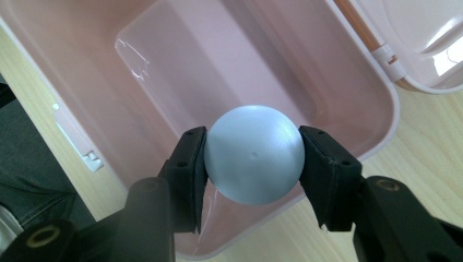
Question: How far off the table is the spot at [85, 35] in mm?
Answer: 47

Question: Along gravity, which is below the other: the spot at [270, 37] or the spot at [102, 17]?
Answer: spot at [270, 37]

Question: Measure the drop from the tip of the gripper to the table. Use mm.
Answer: 147

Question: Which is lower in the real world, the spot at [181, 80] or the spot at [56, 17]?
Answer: spot at [181, 80]

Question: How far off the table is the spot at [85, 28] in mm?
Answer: 47

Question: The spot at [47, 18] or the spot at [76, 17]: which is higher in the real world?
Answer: spot at [47, 18]

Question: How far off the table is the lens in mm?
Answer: 259

